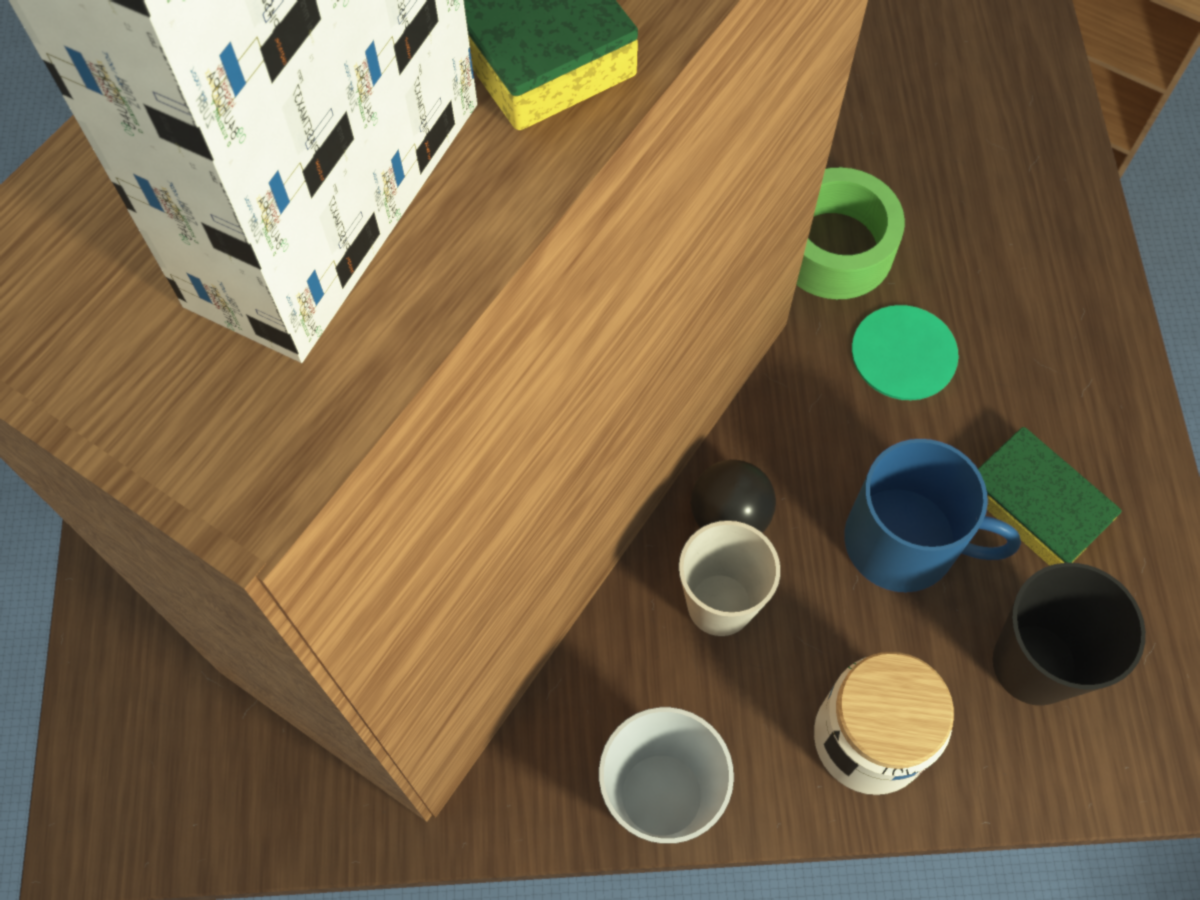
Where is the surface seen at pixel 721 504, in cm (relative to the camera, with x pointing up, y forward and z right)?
(-4.2, 101.0, 9.3)

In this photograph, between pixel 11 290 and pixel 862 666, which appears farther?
pixel 862 666

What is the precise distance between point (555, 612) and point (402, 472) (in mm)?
427

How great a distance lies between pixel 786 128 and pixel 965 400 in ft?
1.348

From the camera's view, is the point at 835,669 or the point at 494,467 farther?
the point at 835,669

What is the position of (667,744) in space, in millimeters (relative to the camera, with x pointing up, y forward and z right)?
(-216, 970, 49)

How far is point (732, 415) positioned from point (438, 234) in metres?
0.597

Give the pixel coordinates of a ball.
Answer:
(733, 495)

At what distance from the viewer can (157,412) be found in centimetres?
50.9

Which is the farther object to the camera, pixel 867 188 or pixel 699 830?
pixel 867 188

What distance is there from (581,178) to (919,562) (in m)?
0.531

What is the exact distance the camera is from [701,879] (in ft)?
6.119

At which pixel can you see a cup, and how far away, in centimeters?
(727,576), 104.7 centimeters

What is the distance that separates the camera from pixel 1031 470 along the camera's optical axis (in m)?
1.058

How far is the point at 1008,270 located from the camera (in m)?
1.167

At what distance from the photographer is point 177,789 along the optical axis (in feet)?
3.228

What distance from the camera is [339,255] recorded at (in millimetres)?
507

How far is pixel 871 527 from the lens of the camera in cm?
98.2

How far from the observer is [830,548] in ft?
3.479
